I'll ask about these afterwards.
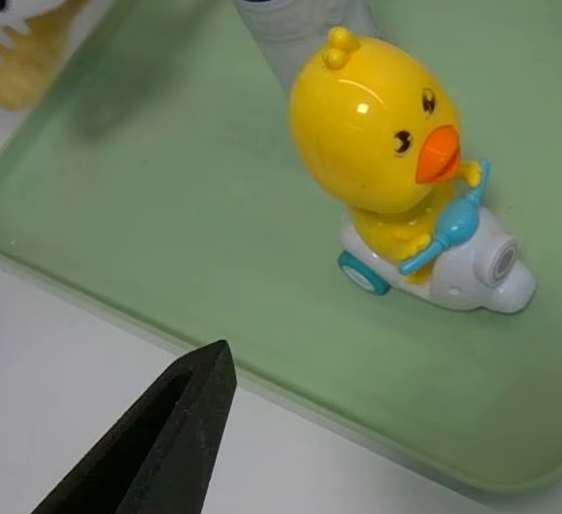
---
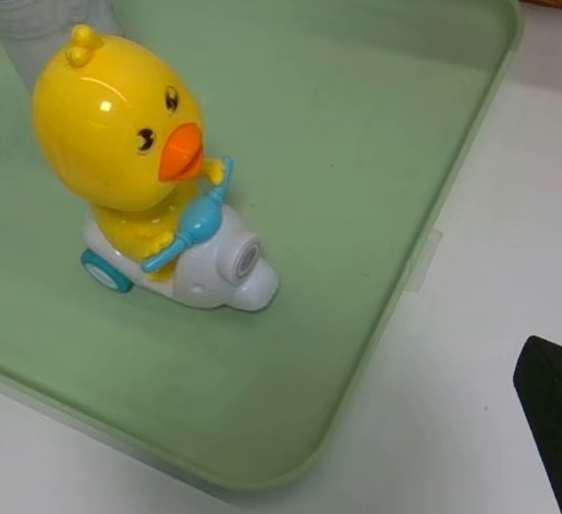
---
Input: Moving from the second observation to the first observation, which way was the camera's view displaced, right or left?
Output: left
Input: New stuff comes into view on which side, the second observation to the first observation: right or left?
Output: left
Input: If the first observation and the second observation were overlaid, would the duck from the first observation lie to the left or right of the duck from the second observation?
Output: right
